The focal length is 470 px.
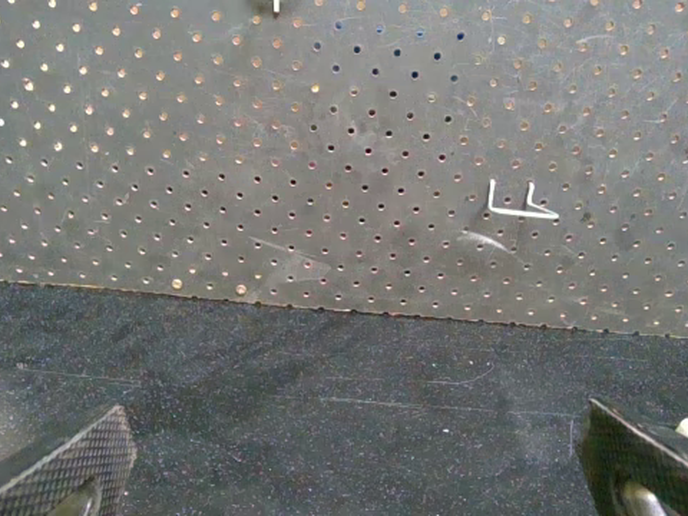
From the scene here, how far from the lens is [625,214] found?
1.107 feet

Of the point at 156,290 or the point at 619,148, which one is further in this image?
the point at 156,290

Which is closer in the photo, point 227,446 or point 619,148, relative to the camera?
point 227,446

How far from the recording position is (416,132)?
0.320 meters

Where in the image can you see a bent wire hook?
(515,211)

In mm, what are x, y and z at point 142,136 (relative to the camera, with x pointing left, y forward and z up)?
(143, 329, 86)

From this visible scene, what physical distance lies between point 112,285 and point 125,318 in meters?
0.042

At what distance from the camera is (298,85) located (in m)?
0.310

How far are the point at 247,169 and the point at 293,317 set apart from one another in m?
0.121

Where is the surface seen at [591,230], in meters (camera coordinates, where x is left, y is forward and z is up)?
(-0.184, 0.344, 0.021)

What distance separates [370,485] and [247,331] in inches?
5.98

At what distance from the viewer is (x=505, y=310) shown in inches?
14.85

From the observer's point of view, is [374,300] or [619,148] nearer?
[619,148]

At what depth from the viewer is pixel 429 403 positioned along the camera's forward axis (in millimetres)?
304

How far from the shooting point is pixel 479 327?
0.378 m

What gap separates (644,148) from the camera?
12.46 inches

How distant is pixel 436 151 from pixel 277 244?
0.451 feet

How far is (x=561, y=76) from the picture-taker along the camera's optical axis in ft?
0.981
